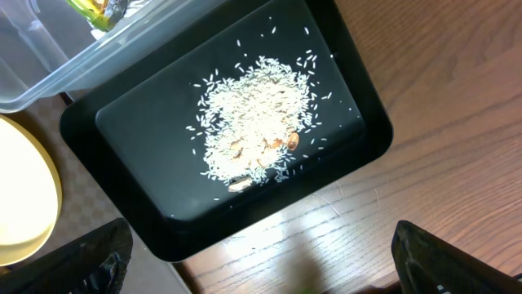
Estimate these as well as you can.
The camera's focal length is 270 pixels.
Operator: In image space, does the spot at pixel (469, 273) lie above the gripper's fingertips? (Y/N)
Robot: N
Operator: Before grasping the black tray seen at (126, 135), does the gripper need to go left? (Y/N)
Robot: Y
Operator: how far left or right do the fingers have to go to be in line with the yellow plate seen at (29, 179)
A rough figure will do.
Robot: left: 10 inches
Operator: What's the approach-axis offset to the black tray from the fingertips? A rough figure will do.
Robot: 7 inches
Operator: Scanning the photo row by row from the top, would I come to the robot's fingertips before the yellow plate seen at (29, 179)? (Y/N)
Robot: N
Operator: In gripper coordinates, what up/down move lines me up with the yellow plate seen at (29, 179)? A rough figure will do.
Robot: down: 3 inches
